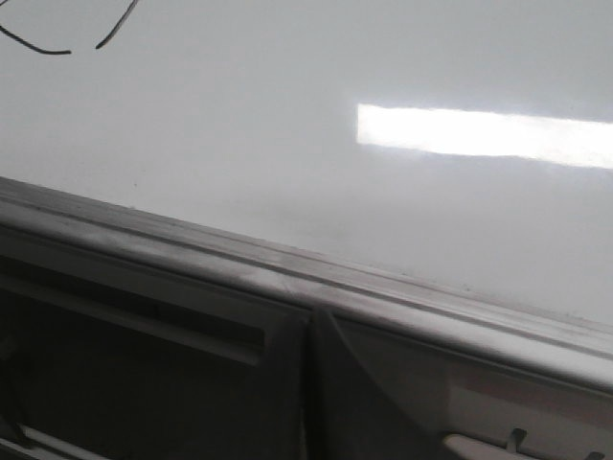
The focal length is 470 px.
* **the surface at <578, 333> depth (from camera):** 6.3 inches
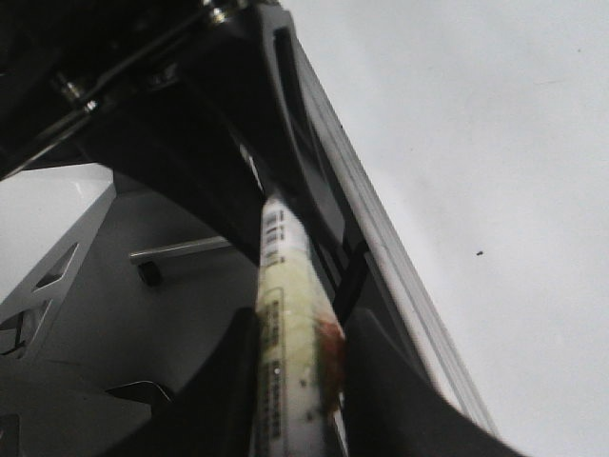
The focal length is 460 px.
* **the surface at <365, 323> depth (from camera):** 4.2 inches
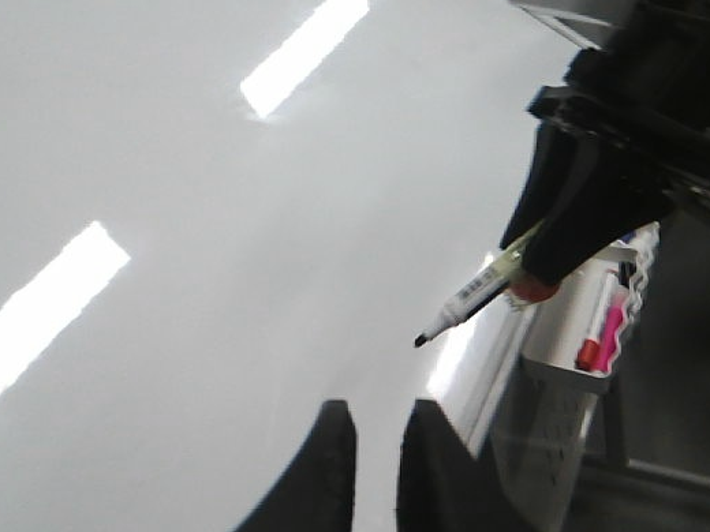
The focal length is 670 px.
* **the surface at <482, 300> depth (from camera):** 13.2 inches
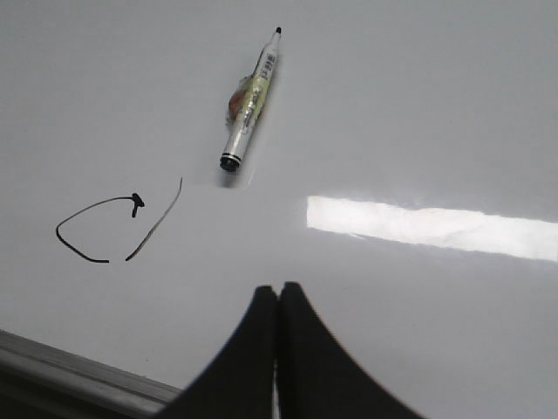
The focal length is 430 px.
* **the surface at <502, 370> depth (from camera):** 10.2 inches
